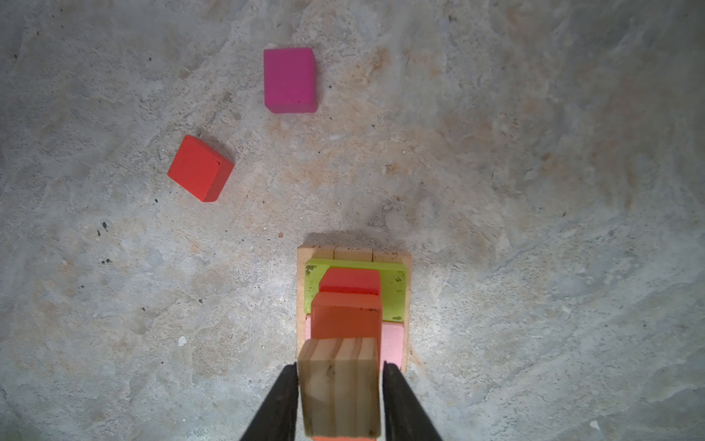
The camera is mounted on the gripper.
Question: Along the approach direction, how far must the gripper still advance to reach the lime-green brick @ (393, 271)? Tell me briefly.
Answer: I'd say 5.7 cm.

Question: Advance the TCP 27 cm along its approach direction: would it remain short of the magenta cube @ (290, 65)?
Answer: no

Question: If the end effector travels 20 cm straight along where it's pointed, does it stop short of the red cube @ (199, 170)?
Answer: no

Question: vertical gripper-frame offset to the lime-green brick @ (393, 271)? Tell me briefly.
Answer: Moving 0.7 cm up aligns it.

